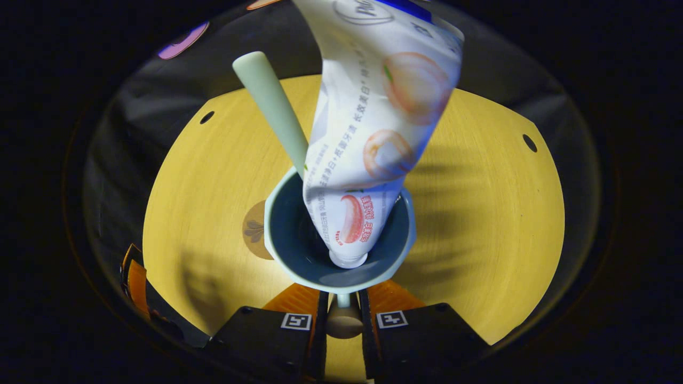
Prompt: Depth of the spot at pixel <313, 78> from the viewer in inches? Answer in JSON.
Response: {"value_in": 11.9}

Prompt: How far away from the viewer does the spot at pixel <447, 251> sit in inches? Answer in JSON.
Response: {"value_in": 6.3}

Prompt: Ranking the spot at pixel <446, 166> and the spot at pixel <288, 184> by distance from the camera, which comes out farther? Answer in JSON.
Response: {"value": "spot at pixel <446, 166>"}

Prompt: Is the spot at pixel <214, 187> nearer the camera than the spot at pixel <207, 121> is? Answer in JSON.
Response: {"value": true}

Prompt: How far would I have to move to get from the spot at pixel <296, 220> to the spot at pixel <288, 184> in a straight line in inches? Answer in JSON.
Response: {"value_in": 1.2}

